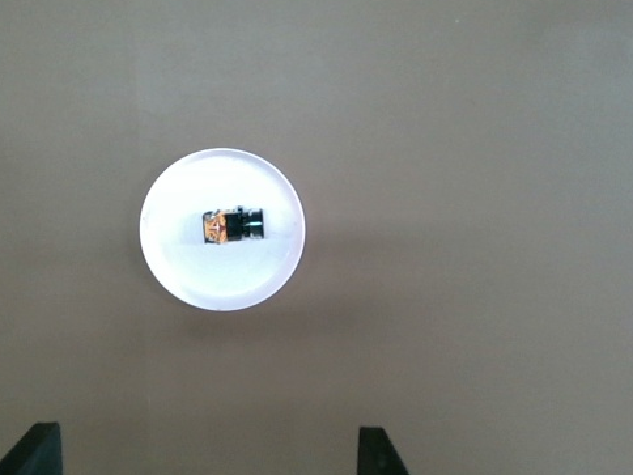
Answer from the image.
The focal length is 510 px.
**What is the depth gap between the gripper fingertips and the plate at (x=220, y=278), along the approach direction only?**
Roughly 43.4 cm.

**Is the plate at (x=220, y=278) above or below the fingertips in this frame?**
Above.

